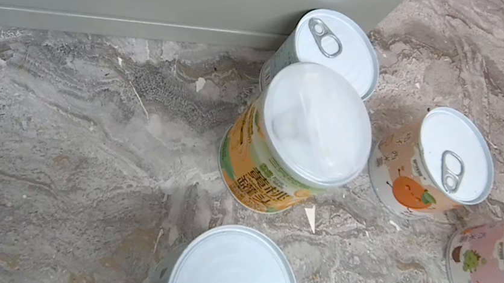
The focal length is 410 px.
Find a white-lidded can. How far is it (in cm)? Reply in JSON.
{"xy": [330, 41], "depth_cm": 31.1}
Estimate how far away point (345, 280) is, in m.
0.313
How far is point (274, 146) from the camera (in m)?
0.230
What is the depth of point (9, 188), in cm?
24.6
